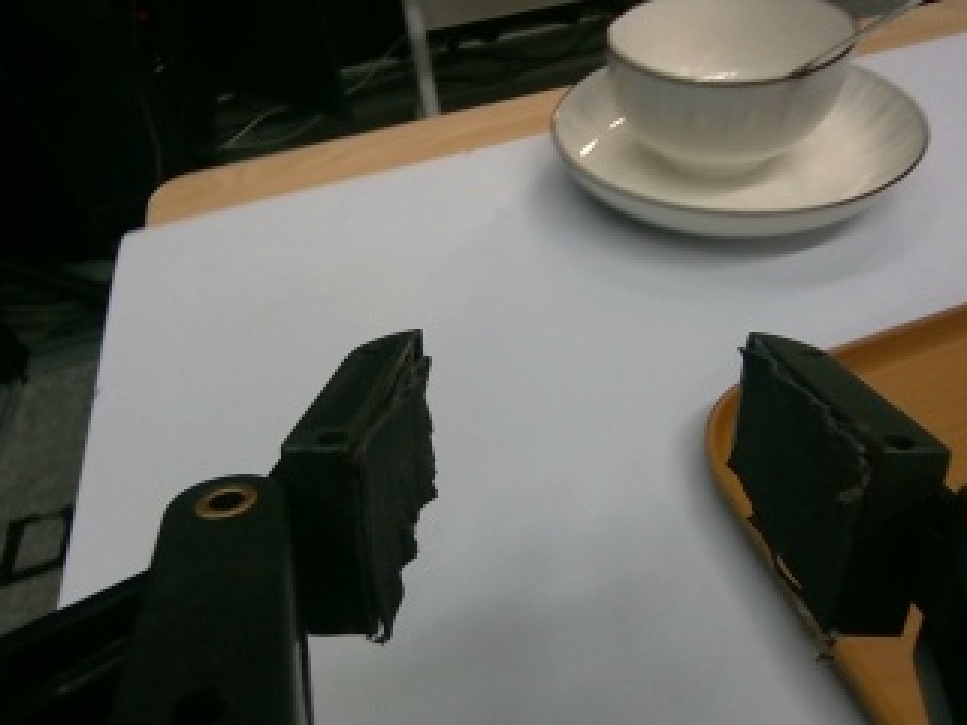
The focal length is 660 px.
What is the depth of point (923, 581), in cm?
7.4
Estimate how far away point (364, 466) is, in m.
0.073
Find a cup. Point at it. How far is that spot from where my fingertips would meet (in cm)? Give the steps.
Where the fingertips would meet: at (578, 406), depth ≈ 11.4 cm
Cup: at (720, 110), depth ≈ 28.0 cm
Ahead = object depth - fingertip depth = 28.0 - 11.4 = 16.6 cm
Right of the fingertips ≈ 7.5 cm
Down from the fingertips ≈ -11.6 cm
Straight-line distance = √(ahead² + right² + down²) = √(16.6² + 7.5² + (-11.6)²) = 21.6 cm
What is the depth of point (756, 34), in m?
0.343
